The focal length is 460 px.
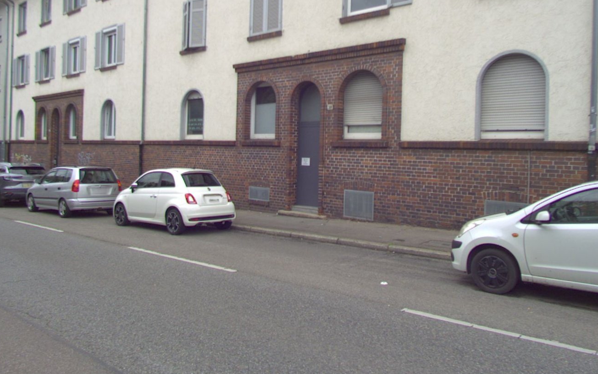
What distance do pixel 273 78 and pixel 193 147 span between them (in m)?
4.27

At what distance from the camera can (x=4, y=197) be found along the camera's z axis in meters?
16.1

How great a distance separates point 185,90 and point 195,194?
700 centimetres

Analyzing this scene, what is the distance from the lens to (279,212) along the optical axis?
13.1m

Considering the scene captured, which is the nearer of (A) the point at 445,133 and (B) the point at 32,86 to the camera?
(A) the point at 445,133

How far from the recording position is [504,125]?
9.56 metres

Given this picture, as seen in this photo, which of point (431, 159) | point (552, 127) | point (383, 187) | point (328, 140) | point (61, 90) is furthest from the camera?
point (61, 90)

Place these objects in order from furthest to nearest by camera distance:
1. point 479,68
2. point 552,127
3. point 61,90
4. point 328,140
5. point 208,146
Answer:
point 61,90 > point 208,146 > point 328,140 > point 479,68 > point 552,127

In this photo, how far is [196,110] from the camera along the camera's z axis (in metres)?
16.1

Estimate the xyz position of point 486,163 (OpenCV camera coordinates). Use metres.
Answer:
(3.88, -0.48, 9.62)

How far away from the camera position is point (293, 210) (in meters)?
13.1

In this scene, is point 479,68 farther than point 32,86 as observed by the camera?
No

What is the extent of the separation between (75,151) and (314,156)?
14.3 m

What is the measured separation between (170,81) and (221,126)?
136 inches

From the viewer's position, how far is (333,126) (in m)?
12.0

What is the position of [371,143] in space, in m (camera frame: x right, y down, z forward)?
(1.78, -1.03, 11.22)

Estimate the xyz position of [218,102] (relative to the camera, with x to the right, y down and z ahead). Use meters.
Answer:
(-2.66, -2.73, 14.98)

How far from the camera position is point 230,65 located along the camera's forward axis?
14.6m

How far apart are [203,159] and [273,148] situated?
3288 millimetres

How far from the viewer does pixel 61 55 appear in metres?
22.8

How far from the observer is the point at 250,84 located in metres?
13.9

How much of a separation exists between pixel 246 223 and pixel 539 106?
7099mm

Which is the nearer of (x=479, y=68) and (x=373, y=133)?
(x=479, y=68)
